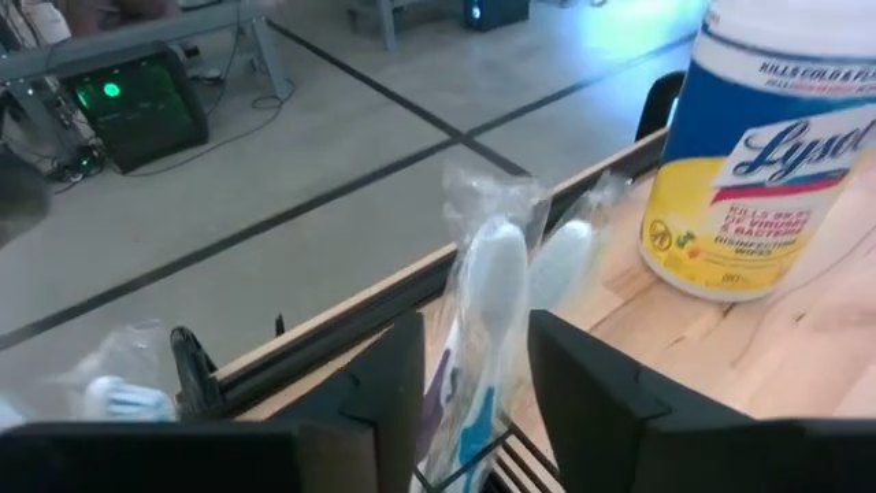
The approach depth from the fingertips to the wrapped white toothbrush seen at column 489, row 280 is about 1 inch.
